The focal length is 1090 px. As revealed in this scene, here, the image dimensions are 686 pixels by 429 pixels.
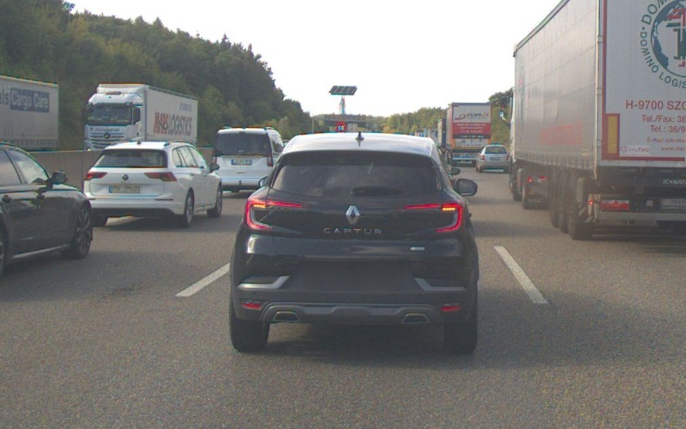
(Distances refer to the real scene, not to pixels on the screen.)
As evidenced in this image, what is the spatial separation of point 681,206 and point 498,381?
872 centimetres

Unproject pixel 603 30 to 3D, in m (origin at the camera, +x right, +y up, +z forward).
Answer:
(3.55, 2.39, 14.50)

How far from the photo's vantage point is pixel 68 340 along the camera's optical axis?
844 cm

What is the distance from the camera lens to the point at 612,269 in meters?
14.0

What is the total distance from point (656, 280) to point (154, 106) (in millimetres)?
50862

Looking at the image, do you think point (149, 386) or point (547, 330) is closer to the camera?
point (149, 386)

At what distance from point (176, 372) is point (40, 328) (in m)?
2.23

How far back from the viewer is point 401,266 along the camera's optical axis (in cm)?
734

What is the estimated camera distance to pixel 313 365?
7.55 meters

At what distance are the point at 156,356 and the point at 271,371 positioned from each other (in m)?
0.99

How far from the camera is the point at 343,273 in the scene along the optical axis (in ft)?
24.2

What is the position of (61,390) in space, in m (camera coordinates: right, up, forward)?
(-1.69, -1.00, 6.87)

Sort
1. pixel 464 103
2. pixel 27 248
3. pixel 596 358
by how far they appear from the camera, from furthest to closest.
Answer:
1. pixel 464 103
2. pixel 27 248
3. pixel 596 358

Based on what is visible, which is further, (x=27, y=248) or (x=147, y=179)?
(x=147, y=179)

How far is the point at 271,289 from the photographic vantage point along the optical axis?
24.2 feet

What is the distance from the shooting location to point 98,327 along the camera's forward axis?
9.20 m

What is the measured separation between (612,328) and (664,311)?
1.07 metres

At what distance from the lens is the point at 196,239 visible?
17.5 meters

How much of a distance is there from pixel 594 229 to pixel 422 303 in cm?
1072

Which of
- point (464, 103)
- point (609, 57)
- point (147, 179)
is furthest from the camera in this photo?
point (464, 103)

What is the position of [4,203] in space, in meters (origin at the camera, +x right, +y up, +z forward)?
(-3.25, 0.11, 10.85)

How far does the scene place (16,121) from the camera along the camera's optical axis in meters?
52.2

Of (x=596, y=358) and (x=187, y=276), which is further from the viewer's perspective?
(x=187, y=276)
